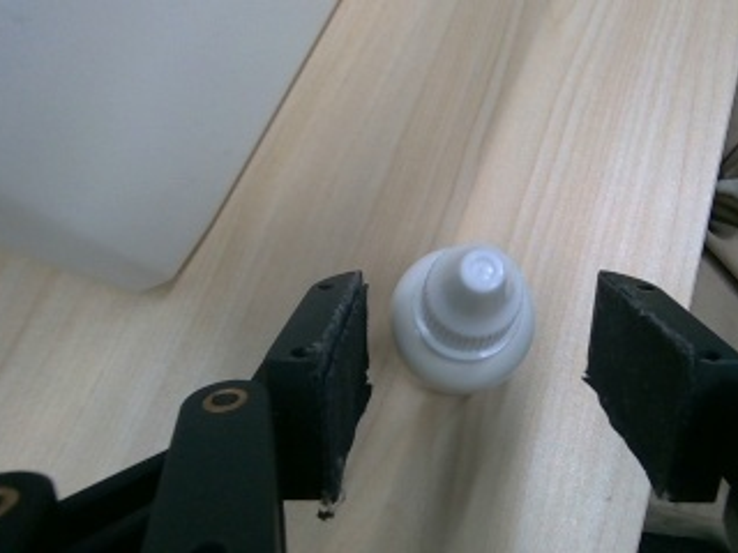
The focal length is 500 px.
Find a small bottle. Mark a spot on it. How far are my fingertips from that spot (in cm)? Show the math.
Where the fingertips would meet: pixel (478, 310), depth ≈ 11.4 cm
Small bottle: pixel (462, 300), depth ≈ 10.6 cm
Ahead = object depth - fingertip depth = 10.6 - 11.4 = -0.8 cm
Right of the fingertips ≈ -0.4 cm
Down from the fingertips ≈ -0.2 cm
Total distance = sqrt(ahead^2 + right^2 + down^2) = sqrt((-0.8)^2 + (-0.4)^2 + (-0.2)^2) = 0.9 cm
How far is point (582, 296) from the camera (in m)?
0.160
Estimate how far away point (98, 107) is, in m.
0.105
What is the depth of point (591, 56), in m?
0.184
